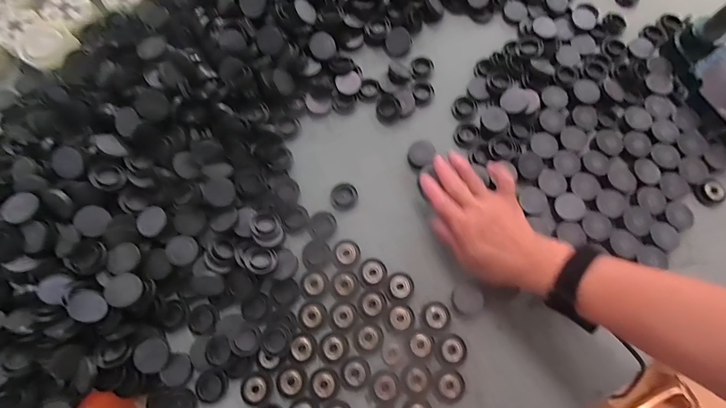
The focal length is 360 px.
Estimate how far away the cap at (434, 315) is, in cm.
38.9
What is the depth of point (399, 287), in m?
0.394
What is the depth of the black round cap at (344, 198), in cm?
42.6
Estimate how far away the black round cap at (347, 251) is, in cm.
40.8
